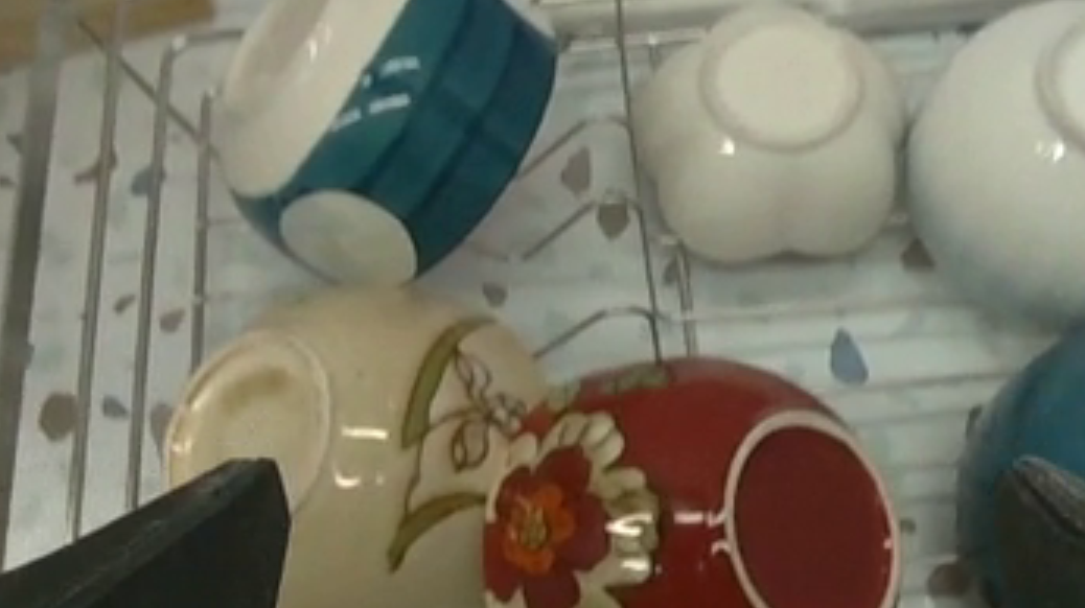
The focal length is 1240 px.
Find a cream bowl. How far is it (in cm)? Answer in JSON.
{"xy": [346, 468], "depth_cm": 30.4}
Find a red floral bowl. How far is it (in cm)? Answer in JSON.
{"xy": [697, 568], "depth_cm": 28.1}
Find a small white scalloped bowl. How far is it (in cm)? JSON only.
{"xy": [769, 126], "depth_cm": 39.5}
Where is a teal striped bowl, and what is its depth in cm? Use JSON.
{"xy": [390, 108], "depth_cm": 34.0}
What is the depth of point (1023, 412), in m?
0.360
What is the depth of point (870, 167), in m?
0.404
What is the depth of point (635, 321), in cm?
44.7
